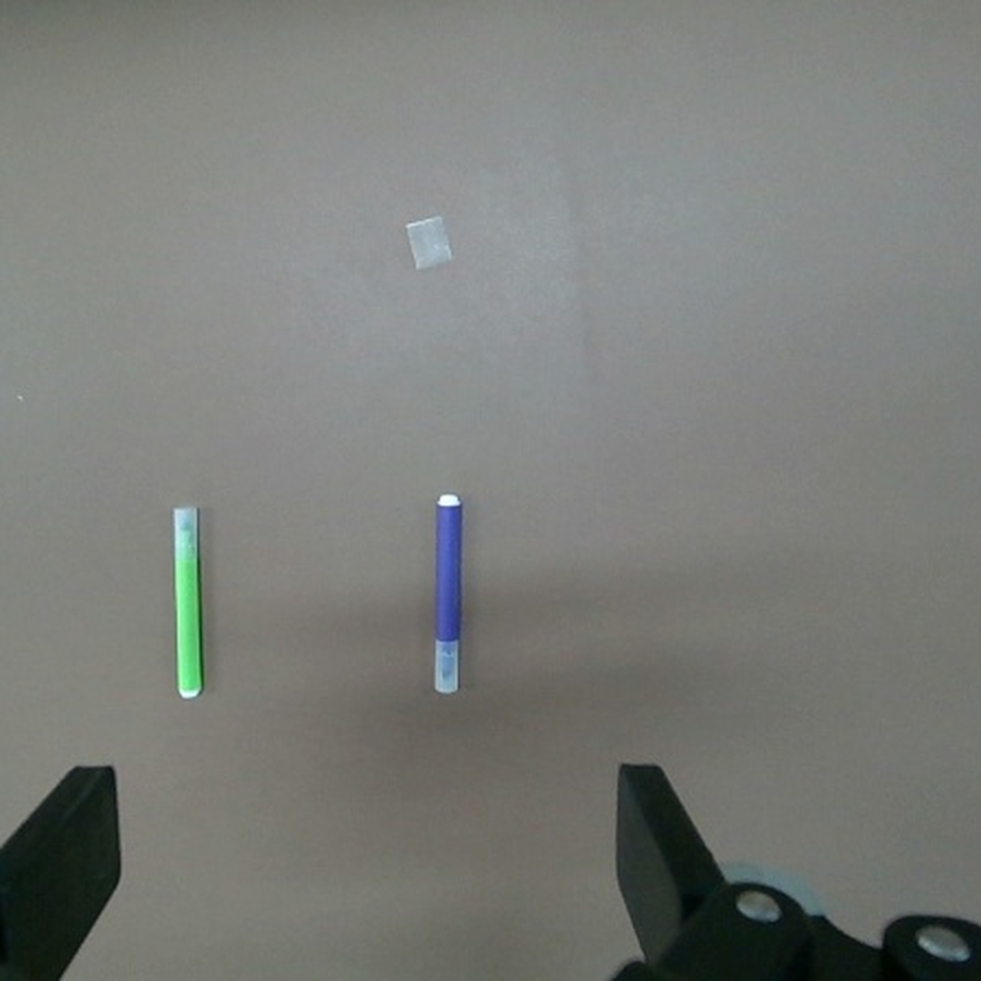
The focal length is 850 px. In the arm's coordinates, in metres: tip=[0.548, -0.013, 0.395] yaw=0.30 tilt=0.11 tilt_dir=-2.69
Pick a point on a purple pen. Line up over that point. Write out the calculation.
Purple pen: pixel (447, 511)
Where the gripper would land: (476, 495)
Gap right in the image ~ -0.018 m
Gap up in the image ~ -0.009 m
Image right, in the arm's axes = (cos(yaw), sin(yaw)) = (cos(0.30), sin(0.30)) = (0.955, 0.296)
Image up, in the arm's axes = (-sin(yaw), cos(yaw)) = (-0.296, 0.955)
Move = gap right * image right + gap up * image up = -0.018 * (0.955, 0.296) + (-0.009) * (-0.296, 0.955) = (-0.015, -0.014) m
Target = tip + move = (0.548, -0.013) + (-0.015, -0.014) = (0.533, -0.027) m
Length of the move = sqrt((-0.015)**2 + (-0.014)**2) = 0.021 m
Lined up already (within 0.02 m)? 0.021 >= 0.02, so no
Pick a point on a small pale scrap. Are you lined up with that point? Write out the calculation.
Small pale scrap: pixel (428, 237)
Where the gripper would land: (476, 495)
Gap right in the image ~ -0.029 m
Gap up in the image ~ 0.167 m
Image right, in the arm's axes = (cos(yaw), sin(yaw)) = (cos(0.30), sin(0.30)) = (0.955, 0.296)
Image up, in the arm's axes = (-sin(yaw), cos(yaw)) = (-0.296, 0.955)
Move = gap right * image right + gap up * image up = -0.029 * (0.955, 0.296) + 0.167 * (-0.296, 0.955) = (-0.077, 0.151) m
Target = tip + move = (0.548, -0.013) + (-0.077, 0.151) = (0.471, 0.138) m
Length of the move = sqrt((-0.077)**2 + 0.151**2) = 0.169 m
Lined up (within 0.02 m)? 0.169 >= 0.02, so no
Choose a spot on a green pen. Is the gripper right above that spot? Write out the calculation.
Green pen: pixel (185, 520)
Where the gripper would land: (476, 495)
Gap right in the image ~ -0.196 m
Gap up in the image ~ -0.016 m
Image right, in the arm's axes = (cos(yaw), sin(yaw)) = (cos(0.30), sin(0.30)) = (0.955, 0.296)
Image up, in the arm's axes = (-sin(yaw), cos(yaw)) = (-0.296, 0.955)
Move = gap right * image right + gap up * image up = -0.196 * (0.955, 0.296) + (-0.016) * (-0.296, 0.955) = (-0.182, -0.073) m
Target = tip + move = (0.548, -0.013) + (-0.182, -0.073) = (0.366, -0.086) m
Length of the move = sqrt((-0.182)**2 + (-0.073)**2) = 0.196 m
Lined up (within 0.02 m)? 0.196 >= 0.02, so no
